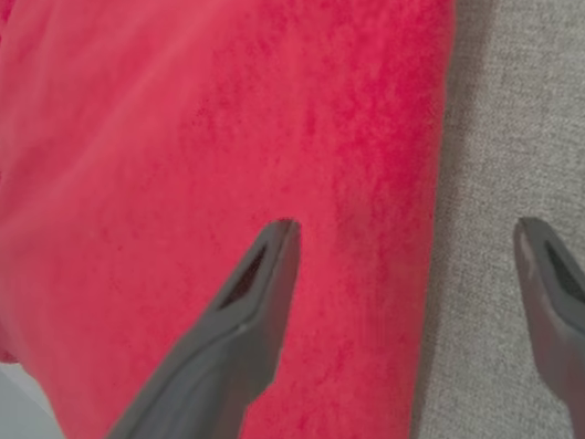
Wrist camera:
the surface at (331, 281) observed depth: 0.14 meters
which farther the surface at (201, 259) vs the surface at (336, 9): the surface at (201, 259)
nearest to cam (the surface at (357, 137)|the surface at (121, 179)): the surface at (357, 137)
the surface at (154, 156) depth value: 0.16 meters
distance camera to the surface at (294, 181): 0.14 meters
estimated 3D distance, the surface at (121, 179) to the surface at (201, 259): 0.04 meters
